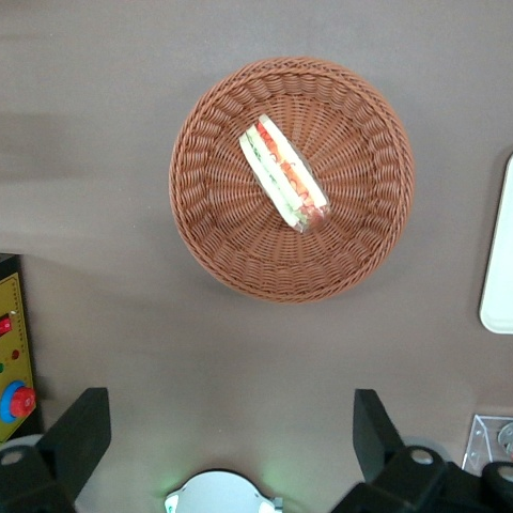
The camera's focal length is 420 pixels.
Q1. How far do the arm's fingertips sit from the basket near (210,215) in inches? Answer in a sentence.
A1. It's 16.1 inches.

